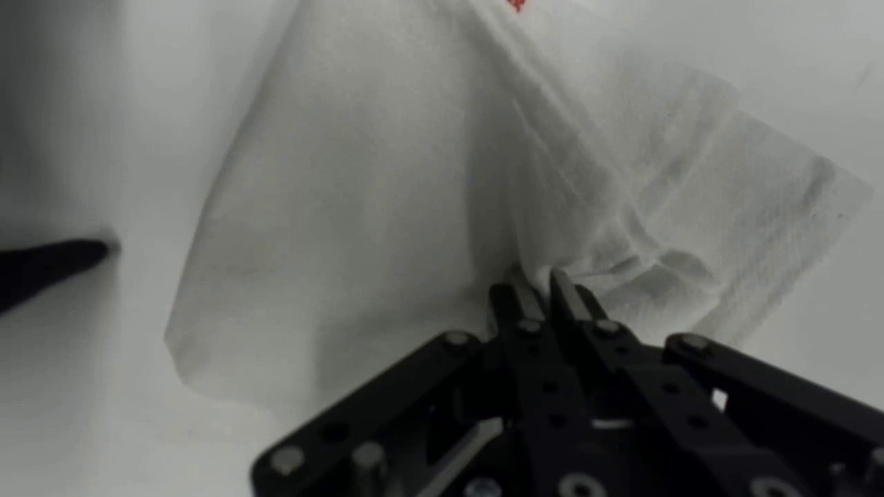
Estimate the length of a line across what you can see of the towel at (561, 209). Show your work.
True span ≈ 21.7 cm
Edges: (204, 209), (858, 209)
Span in pixels = 858 − 204 = 654 px
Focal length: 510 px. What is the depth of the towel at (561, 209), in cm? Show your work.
Distance from the camera = focal length × true span ÷ span in pixels = 510 × 21.7 ÷ 654 = 16.9 cm
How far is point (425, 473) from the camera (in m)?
0.106
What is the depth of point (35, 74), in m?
0.172
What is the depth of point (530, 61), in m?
0.154
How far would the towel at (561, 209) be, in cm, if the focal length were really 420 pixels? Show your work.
Distance from the camera = focal length × true span ÷ span in pixels = 420 × 21.7 ÷ 654 = 13.9 cm
